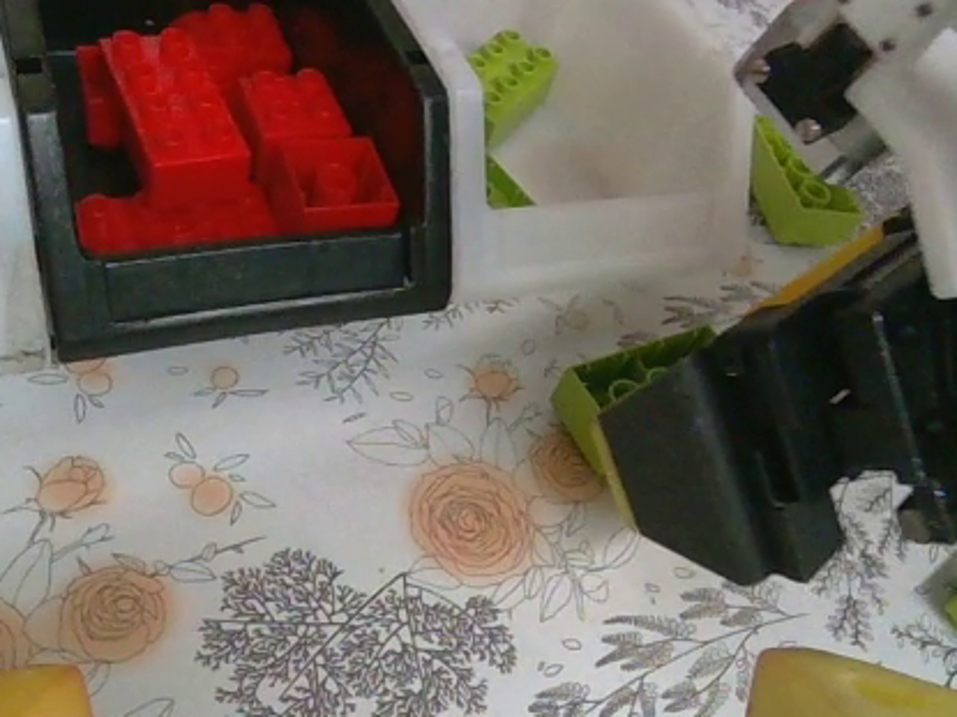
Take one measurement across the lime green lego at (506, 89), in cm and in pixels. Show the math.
Actual size ~ 3.6 cm
Opposite edges: (471, 54), (531, 114)
Size in the image = sqrt((531 - 471)**2 + (114 - 54)**2) = 85 px
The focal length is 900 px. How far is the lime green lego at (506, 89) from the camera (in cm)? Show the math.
Depth = focal length * actual size / size in the image = 900 * 3.6 / 85 = 38.1 cm
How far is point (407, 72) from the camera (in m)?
0.272
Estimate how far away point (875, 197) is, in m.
0.431
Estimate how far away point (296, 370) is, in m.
0.292
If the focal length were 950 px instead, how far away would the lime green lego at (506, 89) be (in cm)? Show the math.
Depth = focal length * actual size / size in the image = 950 * 3.6 / 85 = 40.2 cm
